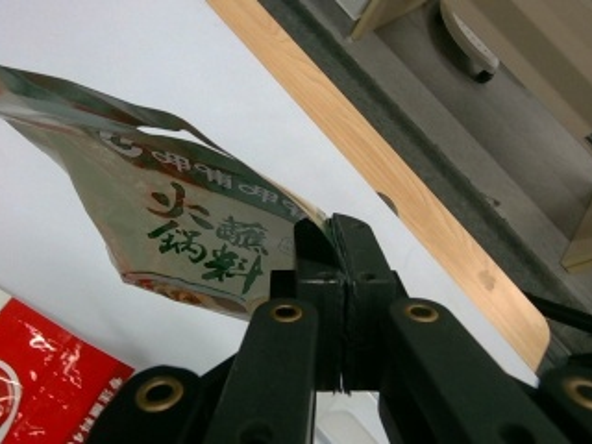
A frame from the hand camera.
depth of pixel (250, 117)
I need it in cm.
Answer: 41.1 cm
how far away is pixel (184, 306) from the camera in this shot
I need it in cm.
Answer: 31.2 cm
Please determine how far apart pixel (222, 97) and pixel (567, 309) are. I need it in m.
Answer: 1.219 m
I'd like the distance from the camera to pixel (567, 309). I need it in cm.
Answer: 117.3 cm
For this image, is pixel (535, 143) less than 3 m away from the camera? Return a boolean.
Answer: True
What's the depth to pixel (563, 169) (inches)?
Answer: 66.8 in
